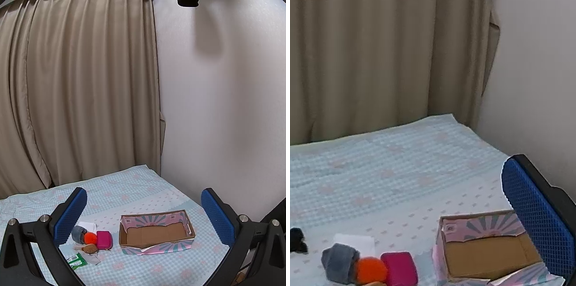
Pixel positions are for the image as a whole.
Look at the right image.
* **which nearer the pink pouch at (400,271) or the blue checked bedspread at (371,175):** pink pouch
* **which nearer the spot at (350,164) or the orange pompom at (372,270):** orange pompom at (372,270)
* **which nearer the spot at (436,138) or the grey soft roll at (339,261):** grey soft roll at (339,261)
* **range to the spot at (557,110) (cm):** 94.4
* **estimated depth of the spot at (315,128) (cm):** 107.9
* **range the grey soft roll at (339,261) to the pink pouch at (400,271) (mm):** 128
